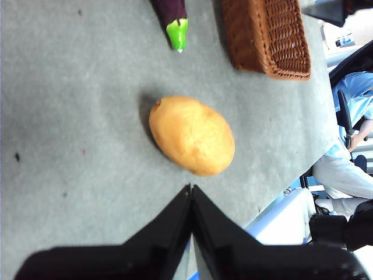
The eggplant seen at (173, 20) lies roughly 20.2 centimeters from the fingertips.
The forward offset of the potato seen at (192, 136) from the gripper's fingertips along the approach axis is 9.3 centimeters.
